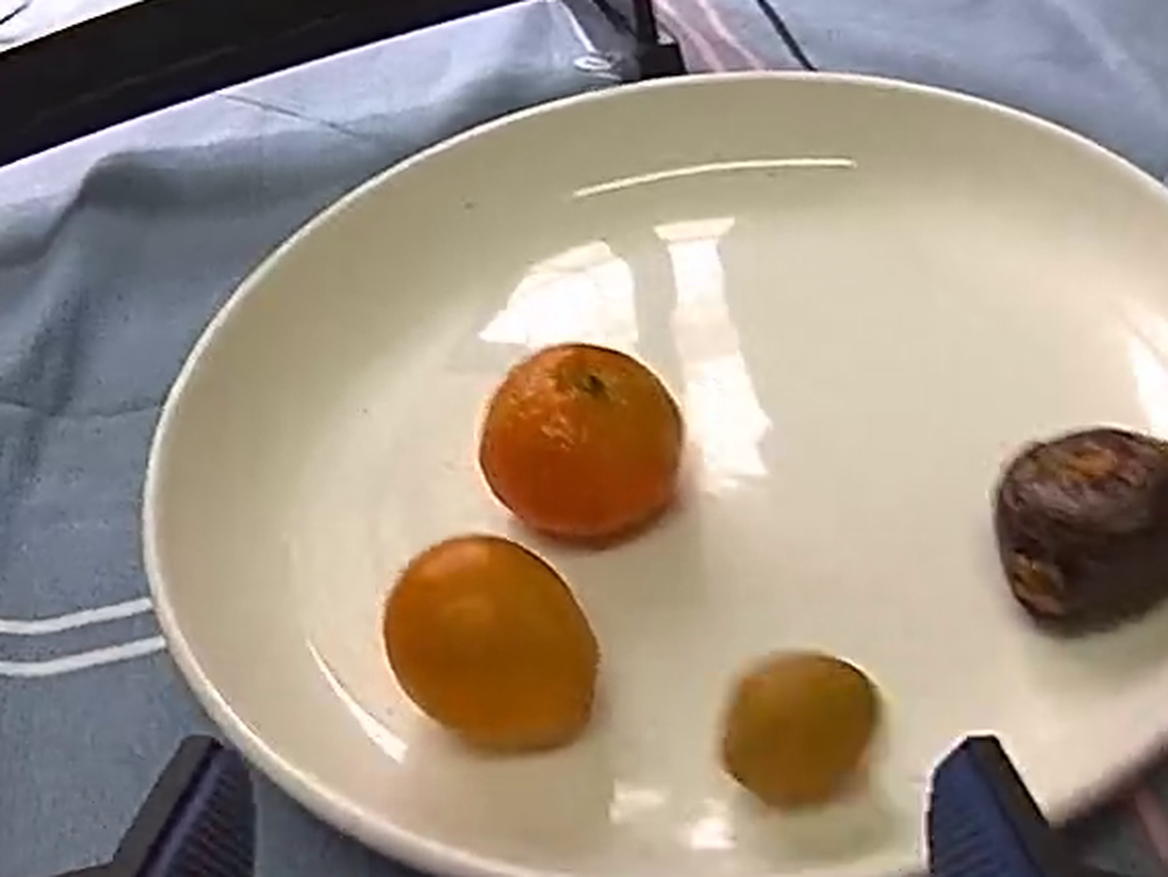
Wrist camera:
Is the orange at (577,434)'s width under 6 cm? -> yep
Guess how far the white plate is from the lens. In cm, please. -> 32.3
